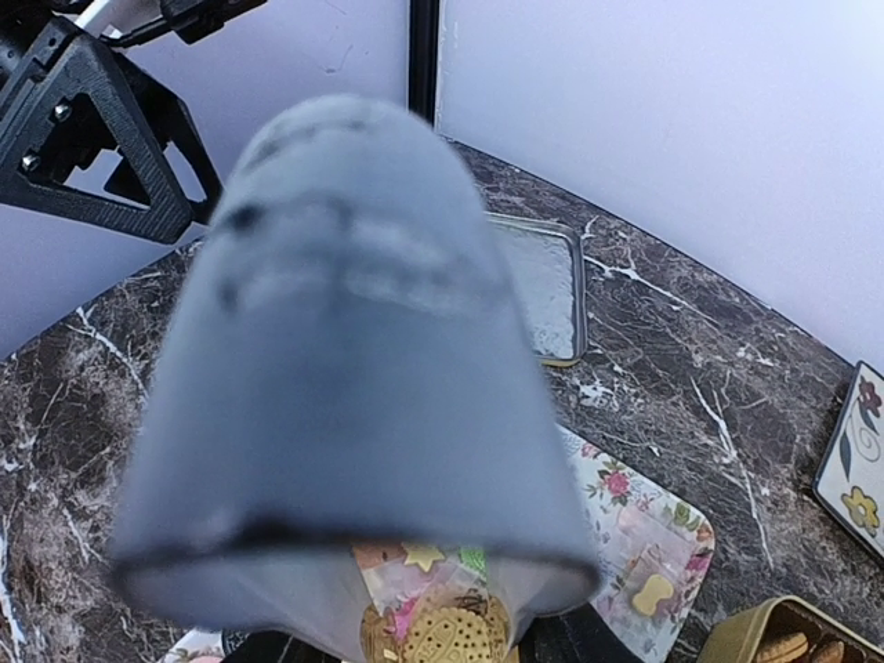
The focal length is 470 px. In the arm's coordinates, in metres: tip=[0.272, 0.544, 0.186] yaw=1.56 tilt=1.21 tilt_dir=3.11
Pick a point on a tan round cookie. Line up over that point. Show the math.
Tan round cookie: pixel (446, 634)
Spot straight below the gripper: (416, 643)
Error right in the picture ≈ 0.014 m
Error up in the picture ≈ 0.004 m
Picture right, in the arm's axes = (cos(yaw), sin(yaw)) = (cos(1.56), sin(1.56)) = (0.011, 1.000)
Picture up, in the arm's axes = (-sin(yaw), cos(yaw)) = (-1.000, 0.011)
Move = error right × picture right + error up × picture up = 0.014 × (0.011, 1.000) + 0.004 × (-1.000, 0.011) = (-0.004, 0.014) m
Goal = tip + move = (0.272, 0.544) + (-0.004, 0.014) = (0.268, 0.558) m
Length of the move = √((-0.004)² + 0.014²) = 0.015 m
Lined up before moving (within 0.02 m)? 0.015 < 0.02, so yes
